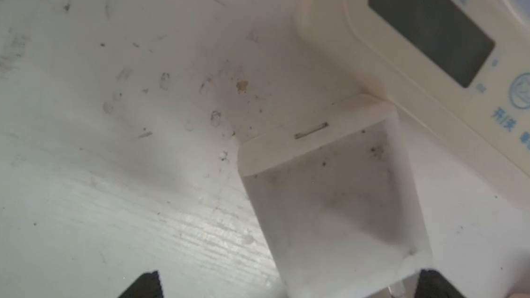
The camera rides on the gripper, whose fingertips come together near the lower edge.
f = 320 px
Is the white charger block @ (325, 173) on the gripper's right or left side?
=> right
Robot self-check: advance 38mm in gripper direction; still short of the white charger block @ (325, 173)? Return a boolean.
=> false
